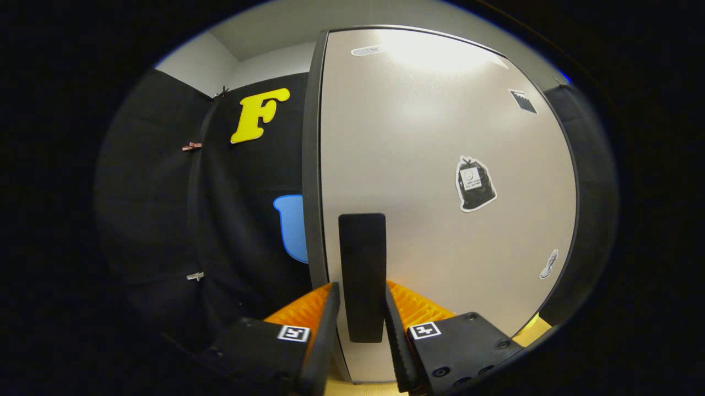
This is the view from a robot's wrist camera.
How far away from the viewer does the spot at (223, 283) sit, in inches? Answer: About 22.2 in
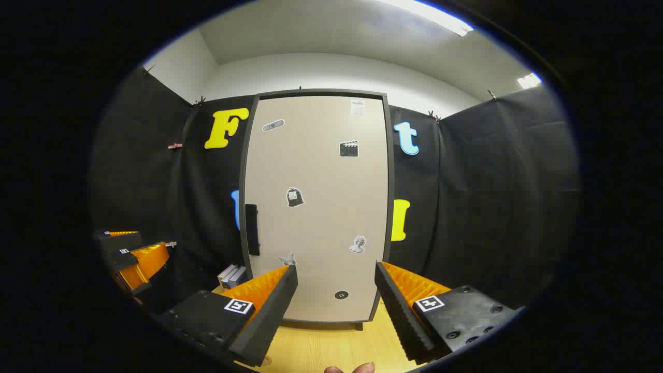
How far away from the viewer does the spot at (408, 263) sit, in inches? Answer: About 41.4 in
